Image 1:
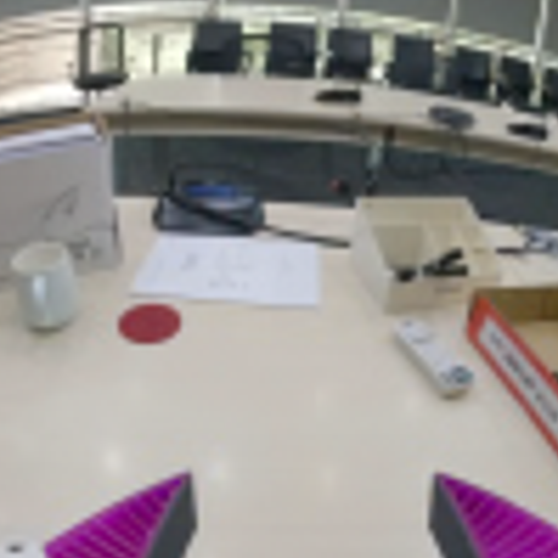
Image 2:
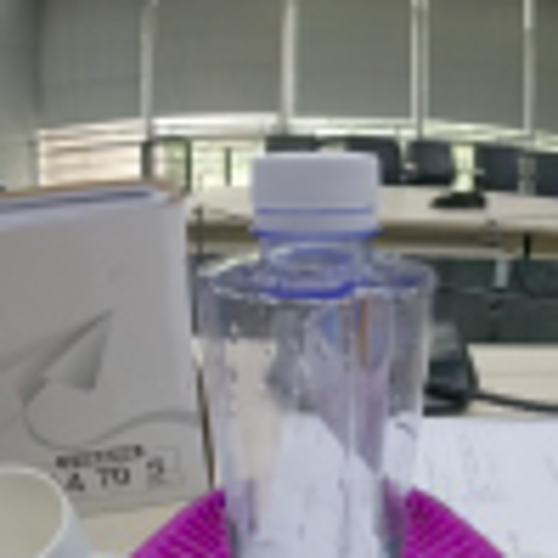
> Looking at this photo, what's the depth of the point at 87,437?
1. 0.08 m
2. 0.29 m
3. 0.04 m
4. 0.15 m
2.
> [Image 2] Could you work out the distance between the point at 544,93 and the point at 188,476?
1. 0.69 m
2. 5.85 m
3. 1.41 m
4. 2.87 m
2.
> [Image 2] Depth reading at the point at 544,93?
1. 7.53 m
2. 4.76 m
2.
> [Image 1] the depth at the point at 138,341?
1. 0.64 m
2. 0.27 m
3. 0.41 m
1.
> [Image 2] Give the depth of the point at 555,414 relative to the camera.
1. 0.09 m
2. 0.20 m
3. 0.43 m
3.
